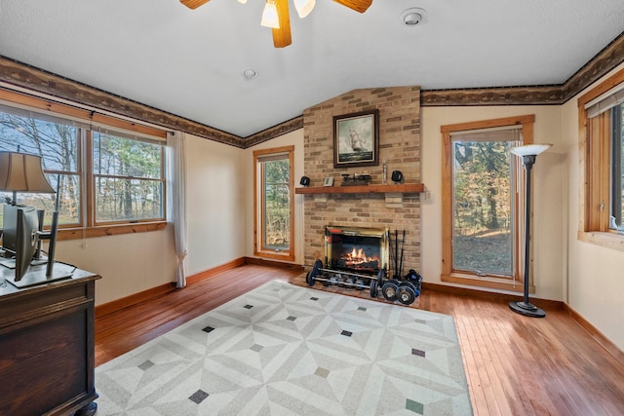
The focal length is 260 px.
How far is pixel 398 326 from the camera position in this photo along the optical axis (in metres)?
2.65

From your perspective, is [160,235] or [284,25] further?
[160,235]

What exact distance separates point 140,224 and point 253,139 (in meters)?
2.56

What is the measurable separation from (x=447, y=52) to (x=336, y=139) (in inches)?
72.9

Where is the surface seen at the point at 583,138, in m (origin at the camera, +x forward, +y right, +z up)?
(2.66, 2.83, 0.72)

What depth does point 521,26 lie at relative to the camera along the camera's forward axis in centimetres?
216

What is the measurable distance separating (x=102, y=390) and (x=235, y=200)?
3540mm

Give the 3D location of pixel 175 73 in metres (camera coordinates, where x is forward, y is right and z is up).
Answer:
(2.77, -1.48, 1.46)

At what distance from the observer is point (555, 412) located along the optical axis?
1.58m

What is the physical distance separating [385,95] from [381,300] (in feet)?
9.57

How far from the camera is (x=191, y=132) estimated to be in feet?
13.2

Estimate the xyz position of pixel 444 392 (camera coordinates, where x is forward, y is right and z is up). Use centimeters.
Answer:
(175, 90, -126)

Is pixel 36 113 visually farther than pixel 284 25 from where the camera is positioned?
Yes

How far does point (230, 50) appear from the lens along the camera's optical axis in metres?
2.53

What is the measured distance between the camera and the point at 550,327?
2.62 m

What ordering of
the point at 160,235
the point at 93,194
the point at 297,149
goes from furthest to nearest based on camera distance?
1. the point at 297,149
2. the point at 160,235
3. the point at 93,194

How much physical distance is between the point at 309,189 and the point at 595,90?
3.37m

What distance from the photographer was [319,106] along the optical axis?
14.0 feet

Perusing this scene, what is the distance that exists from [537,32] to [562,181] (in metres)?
1.78

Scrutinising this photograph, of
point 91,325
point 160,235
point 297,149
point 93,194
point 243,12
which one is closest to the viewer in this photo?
point 91,325

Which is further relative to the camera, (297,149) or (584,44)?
(297,149)

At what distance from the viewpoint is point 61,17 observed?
190 centimetres

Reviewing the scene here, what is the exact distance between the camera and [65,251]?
2.69 meters
